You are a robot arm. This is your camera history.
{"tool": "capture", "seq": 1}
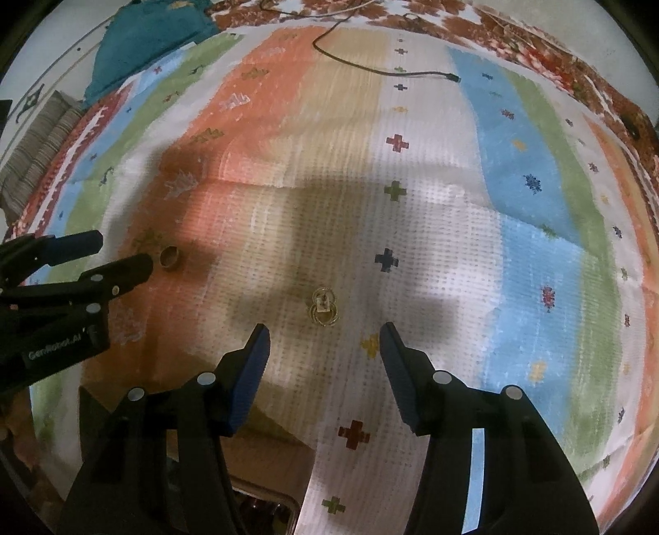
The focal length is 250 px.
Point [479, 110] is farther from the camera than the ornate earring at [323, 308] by 6 cm.
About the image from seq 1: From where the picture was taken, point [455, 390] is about 7 cm away.
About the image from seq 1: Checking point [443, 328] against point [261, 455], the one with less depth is point [261, 455].
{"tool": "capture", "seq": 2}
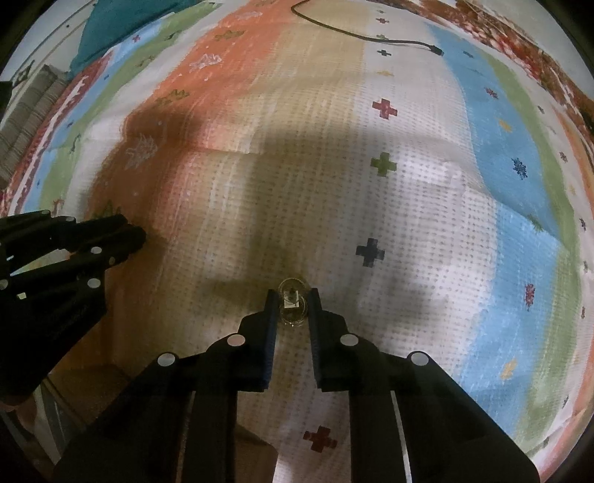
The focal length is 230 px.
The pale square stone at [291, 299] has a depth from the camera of 12 cm.
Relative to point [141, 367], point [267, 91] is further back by 4 cm.
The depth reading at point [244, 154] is 14 cm.
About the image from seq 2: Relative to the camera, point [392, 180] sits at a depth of 13 cm.
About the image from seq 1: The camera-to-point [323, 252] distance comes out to 17 cm.
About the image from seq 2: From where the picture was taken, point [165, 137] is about 15 cm away.
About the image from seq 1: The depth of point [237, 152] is 20 cm.
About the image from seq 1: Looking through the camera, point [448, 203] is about 17 cm away.
